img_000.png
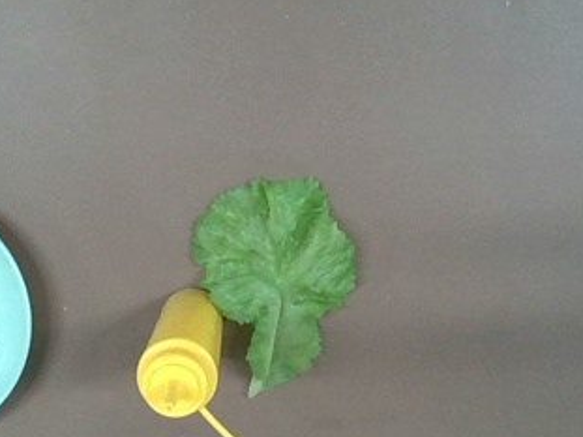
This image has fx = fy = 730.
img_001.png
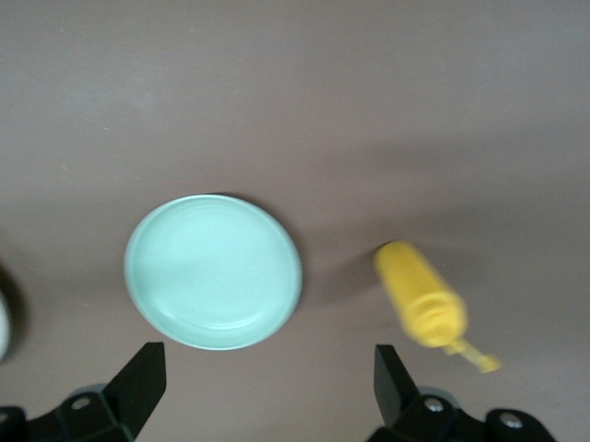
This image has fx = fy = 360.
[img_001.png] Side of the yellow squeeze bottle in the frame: right.
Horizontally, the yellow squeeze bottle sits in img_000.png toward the left.
